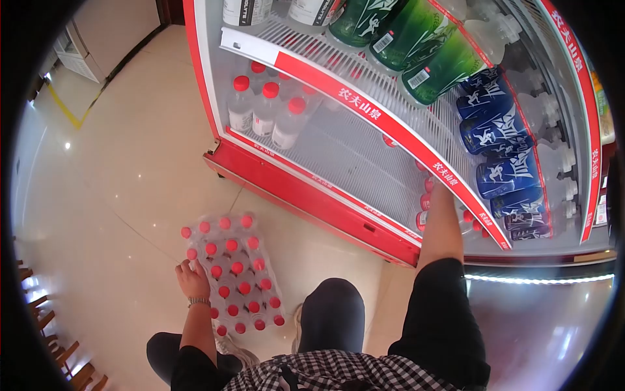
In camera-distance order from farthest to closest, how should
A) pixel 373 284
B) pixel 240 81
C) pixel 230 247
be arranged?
1. pixel 373 284
2. pixel 230 247
3. pixel 240 81

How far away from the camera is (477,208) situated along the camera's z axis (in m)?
0.298

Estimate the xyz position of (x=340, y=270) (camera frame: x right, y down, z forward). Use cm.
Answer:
(10.0, 29.9, 82.7)

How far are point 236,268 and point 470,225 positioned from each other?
2.214 feet

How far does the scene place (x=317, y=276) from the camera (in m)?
0.809

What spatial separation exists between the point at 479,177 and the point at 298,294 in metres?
0.747

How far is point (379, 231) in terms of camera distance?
65.9 centimetres

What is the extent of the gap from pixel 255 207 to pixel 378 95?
0.608m

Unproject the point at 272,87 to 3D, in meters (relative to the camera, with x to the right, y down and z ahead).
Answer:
(-0.087, -0.217, 0.334)

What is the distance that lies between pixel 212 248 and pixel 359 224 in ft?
1.509

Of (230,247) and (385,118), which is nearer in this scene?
(385,118)

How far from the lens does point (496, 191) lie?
25.1 centimetres

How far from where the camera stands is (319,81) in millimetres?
218

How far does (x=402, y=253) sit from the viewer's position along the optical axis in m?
0.672

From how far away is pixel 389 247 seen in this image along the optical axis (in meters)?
0.665

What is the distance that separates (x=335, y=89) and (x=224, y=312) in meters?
0.650

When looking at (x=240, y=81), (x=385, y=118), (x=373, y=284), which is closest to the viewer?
(x=385, y=118)

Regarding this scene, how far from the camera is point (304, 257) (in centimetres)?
80.8

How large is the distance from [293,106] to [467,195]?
36.1 cm

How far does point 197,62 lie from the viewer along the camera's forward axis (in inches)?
8.91

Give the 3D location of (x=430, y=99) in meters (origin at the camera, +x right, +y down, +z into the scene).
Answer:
(0.168, -0.152, 0.237)

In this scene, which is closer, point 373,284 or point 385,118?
point 385,118
